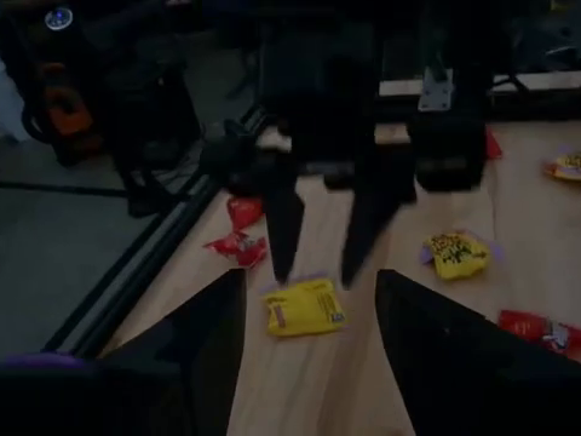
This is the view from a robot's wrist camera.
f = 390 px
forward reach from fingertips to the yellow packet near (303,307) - 25.4 centimeters
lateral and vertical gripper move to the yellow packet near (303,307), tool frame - right by 1.3 centimeters and down by 16.5 centimeters
